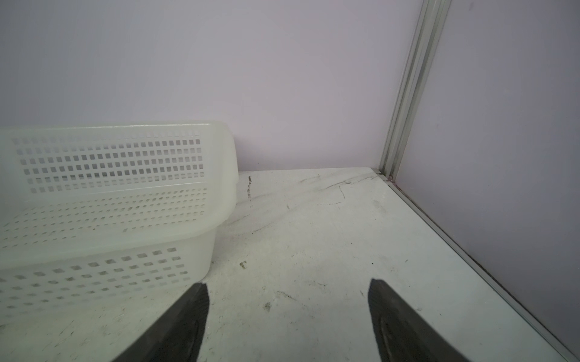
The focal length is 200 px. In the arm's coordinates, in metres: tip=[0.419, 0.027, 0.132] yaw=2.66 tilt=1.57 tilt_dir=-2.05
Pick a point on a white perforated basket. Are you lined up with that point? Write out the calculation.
White perforated basket: pixel (117, 199)
Where the gripper would land if lowered vertically: below the picture
Gap right in the picture ~ -0.265 m
Gap up in the picture ~ 0.216 m
Picture right, in the arm's axes = (cos(yaw), sin(yaw)) = (cos(2.66), sin(2.66)) = (-0.886, 0.463)
Picture up, in the arm's axes = (-sin(yaw), cos(yaw)) = (-0.463, -0.886)
Move = gap right * picture right + gap up * picture up = -0.265 * (-0.886, 0.463) + 0.216 * (-0.463, -0.886) = (0.135, -0.314) m
New position = tip + move = (0.419, 0.027) + (0.135, -0.314) = (0.554, -0.287) m
Distance to move = sqrt(0.135**2 + (-0.314)**2) = 0.342 m
Lined up (within 0.02 m)? 0.342 >= 0.02, so no
